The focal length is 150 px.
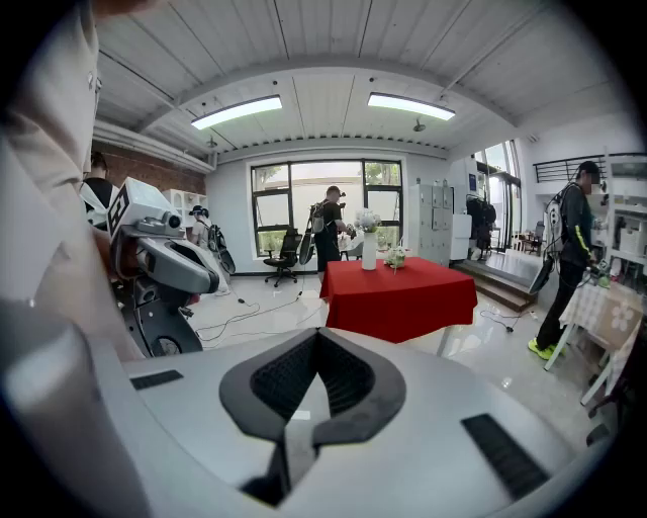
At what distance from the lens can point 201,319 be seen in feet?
5.502

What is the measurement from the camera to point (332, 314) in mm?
669

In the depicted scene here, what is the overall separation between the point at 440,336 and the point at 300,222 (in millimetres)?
3324

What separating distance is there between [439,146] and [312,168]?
3062mm

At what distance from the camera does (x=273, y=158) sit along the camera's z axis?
297.8cm

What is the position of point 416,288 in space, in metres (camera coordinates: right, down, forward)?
(0.438, 0.155, 0.630)

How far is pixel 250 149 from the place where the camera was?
2.795 m

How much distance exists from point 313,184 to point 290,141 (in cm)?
109.0

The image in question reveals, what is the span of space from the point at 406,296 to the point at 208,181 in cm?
438.4

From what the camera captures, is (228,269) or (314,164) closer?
(228,269)

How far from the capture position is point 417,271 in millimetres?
852

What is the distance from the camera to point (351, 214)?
354.8 cm

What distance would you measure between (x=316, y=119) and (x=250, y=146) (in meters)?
1.609

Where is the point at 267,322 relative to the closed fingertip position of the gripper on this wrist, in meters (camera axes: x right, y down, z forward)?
(-0.645, 0.768, 1.623)

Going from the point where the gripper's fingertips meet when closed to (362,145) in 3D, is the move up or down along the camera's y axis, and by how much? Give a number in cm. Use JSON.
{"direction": "up", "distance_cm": 235.4}

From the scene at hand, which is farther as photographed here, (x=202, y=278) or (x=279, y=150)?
(x=279, y=150)

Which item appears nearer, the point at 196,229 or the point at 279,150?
the point at 196,229

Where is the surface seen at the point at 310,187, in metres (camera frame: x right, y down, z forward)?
(-0.231, -1.578, 3.404)

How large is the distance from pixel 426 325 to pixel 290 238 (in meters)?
2.986

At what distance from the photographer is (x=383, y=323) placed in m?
0.645

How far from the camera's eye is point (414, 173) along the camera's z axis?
2.898 metres

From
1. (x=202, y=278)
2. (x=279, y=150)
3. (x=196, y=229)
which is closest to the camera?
(x=202, y=278)

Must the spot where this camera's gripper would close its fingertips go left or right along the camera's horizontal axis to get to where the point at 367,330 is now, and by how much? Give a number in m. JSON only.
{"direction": "right", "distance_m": 0.222}

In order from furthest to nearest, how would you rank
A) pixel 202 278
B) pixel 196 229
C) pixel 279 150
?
pixel 279 150 > pixel 196 229 > pixel 202 278

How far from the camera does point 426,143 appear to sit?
2568mm

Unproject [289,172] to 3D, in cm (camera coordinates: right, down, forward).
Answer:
(-71.7, -190.7, 324.7)

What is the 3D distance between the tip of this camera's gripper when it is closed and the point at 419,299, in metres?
0.726
